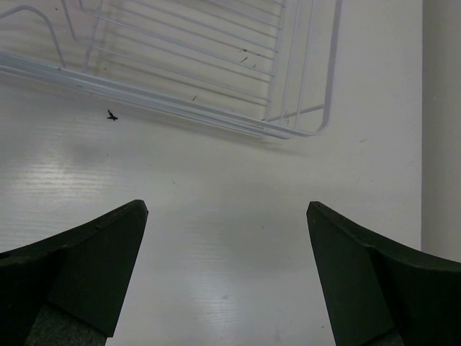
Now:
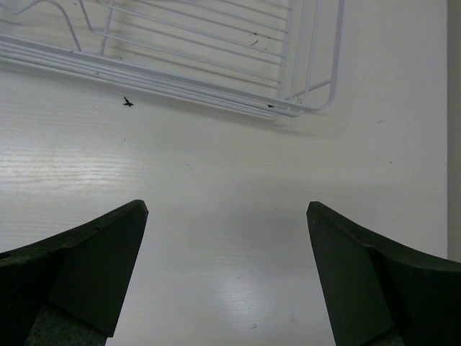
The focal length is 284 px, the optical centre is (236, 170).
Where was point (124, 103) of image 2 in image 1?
[108, 117]
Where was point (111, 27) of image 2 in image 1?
[96, 37]
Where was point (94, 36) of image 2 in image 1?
[78, 45]
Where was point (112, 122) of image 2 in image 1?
[94, 136]
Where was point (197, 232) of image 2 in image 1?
[181, 252]
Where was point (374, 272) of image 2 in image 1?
on the gripper
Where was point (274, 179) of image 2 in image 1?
[260, 197]
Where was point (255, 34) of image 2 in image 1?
[244, 50]
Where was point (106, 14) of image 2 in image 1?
[91, 23]
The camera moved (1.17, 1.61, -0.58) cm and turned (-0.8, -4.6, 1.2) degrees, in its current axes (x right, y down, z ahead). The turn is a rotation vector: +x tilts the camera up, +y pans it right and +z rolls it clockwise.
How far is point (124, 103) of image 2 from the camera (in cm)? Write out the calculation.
In image 1: (108, 117)
Lens distortion: small
Without the rotation = (108, 117) rotated by (0.8, 4.6, -1.2) degrees = (133, 117)
Disparity in y = 117 - 103 = 14 px
Pixels from centre = 117 - 170 = -53 px
Depth = (focal length · move down - pixels from centre · move ahead) / disparity = (284 · 1.61 - (-53) · (-0.58)) / 14 = (457.24 - 30.74) / 14 = 426.5 / 14 = 30.5 cm
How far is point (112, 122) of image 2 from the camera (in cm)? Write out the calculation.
In image 1: (94, 136)
Lens distortion: small
Without the rotation = (94, 136) rotated by (0.8, 4.6, -1.2) degrees = (121, 136)
Disparity in y = 136 - 122 = 14 px
Pixels from centre = 136 - 170 = -34 px
Depth = (focal length · move down - pixels from centre · move ahead) / disparity = (284 · 1.61 - (-34) · (-0.58)) / 14 = (457.24 - 19.72) / 14 = 437.52 / 14 = 31.3 cm
